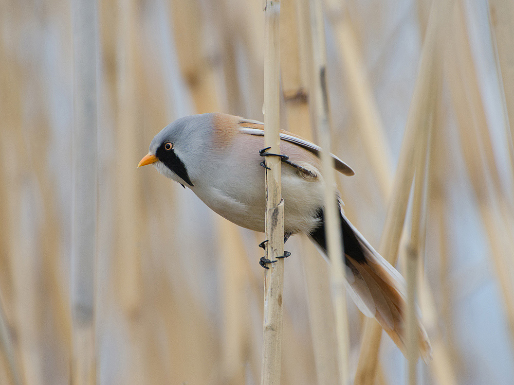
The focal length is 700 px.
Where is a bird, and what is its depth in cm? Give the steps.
Position in the image: (303, 194)
Edge pixels: (173, 122), (430, 343)
Span in pixels = √((430 − 173)² + (343 − 122)²) = 339 px
Real span ≈ 13.3 cm
Depth = focal length × real span / span in pixels = 700 × 13.3 / 339 = 27.5 cm
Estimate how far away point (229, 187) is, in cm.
26.4
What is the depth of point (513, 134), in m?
0.228
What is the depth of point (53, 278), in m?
0.346
